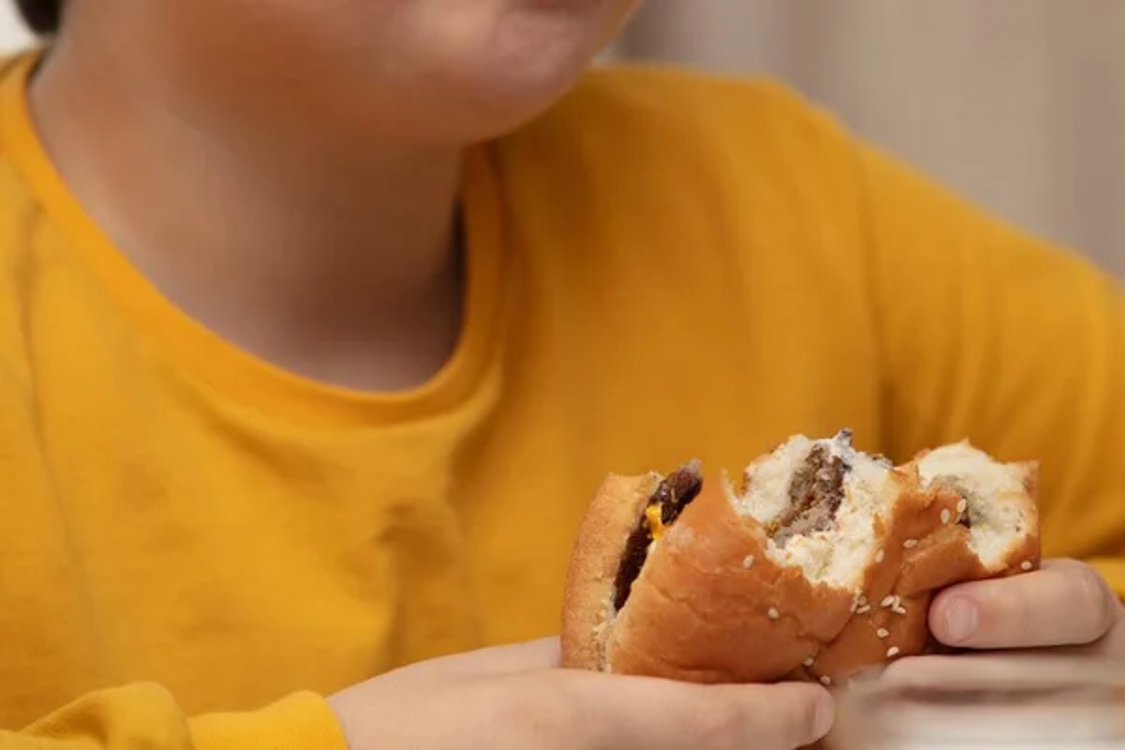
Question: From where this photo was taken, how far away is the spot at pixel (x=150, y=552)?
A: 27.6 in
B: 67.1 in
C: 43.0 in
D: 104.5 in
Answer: A

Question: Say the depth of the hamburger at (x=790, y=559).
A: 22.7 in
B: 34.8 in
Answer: A

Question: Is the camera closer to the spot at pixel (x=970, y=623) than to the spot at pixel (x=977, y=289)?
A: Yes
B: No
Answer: A

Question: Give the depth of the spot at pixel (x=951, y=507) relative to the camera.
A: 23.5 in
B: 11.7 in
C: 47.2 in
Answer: A

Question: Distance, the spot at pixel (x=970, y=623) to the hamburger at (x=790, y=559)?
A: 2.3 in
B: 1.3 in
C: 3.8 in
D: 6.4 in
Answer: A

